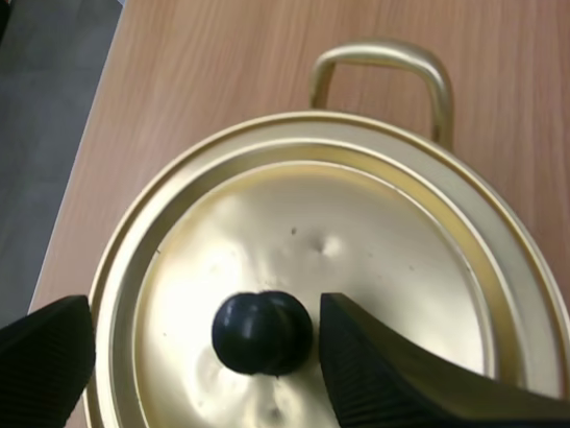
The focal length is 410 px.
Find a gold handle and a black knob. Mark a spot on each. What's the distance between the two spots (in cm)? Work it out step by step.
Gold handle: at (374, 51), depth ≈ 13.4 cm
Black knob: at (261, 331), depth ≈ 11.2 cm
Offset across the image ≈ 9.4 cm
Depth offset = 13.4 − 11.2 = 2.2 cm
Total distance = √(offset across the image² + depth offset²) = √(9.4² + 2.2²) = 9.7 cm
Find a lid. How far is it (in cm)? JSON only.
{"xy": [305, 204], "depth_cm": 14.8}
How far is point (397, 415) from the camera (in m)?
0.065
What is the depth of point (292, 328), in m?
0.122
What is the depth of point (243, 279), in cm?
14.7
